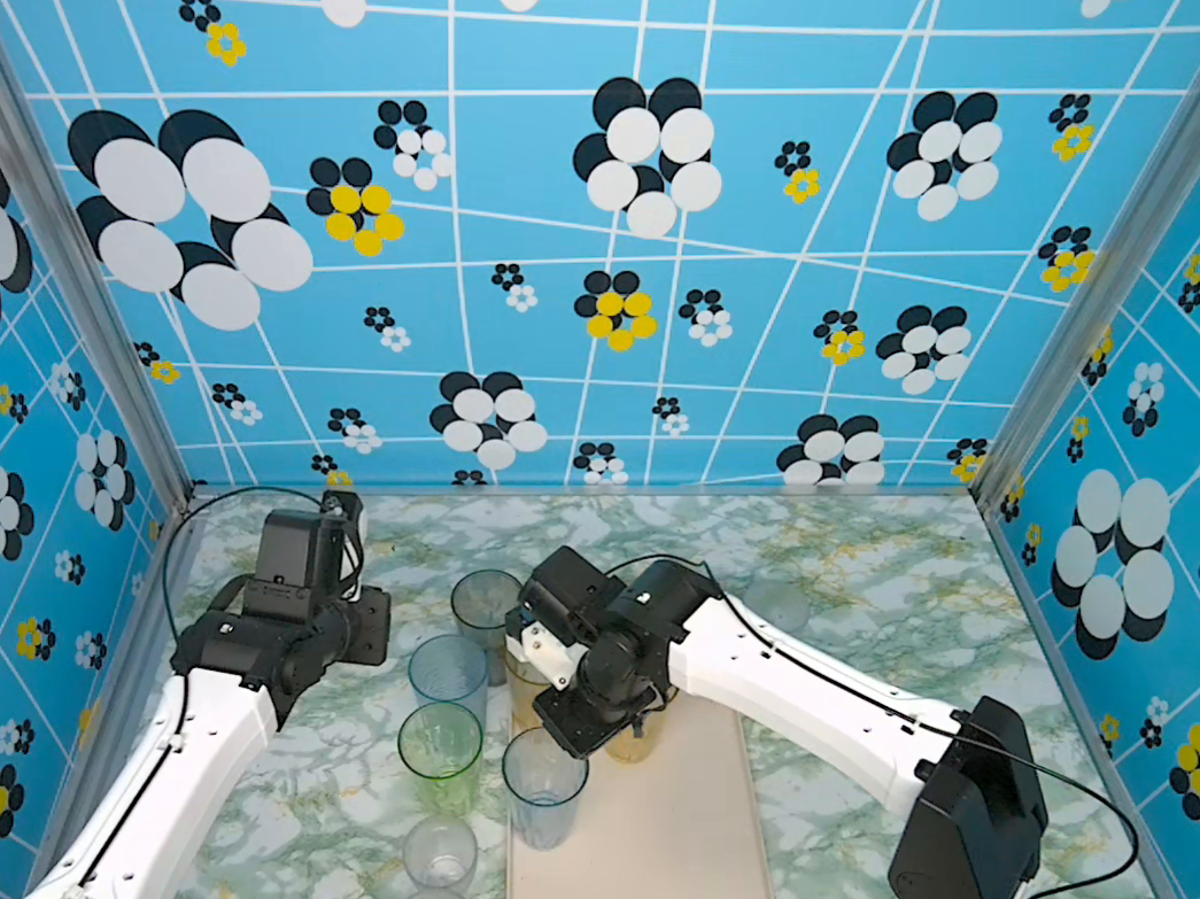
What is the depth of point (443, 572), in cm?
113.8
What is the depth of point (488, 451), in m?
1.223
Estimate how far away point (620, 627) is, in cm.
60.3
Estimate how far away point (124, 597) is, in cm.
113.5
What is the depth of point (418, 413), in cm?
117.7
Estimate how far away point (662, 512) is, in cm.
120.9
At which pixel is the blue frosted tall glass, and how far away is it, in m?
(447, 667), 0.944 m
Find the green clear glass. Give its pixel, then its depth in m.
(438, 738), 0.892 m
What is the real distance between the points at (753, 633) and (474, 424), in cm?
70.7
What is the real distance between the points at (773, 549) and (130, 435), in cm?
89.1
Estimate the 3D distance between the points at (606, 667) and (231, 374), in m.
0.742
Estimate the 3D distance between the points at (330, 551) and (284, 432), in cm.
62.2
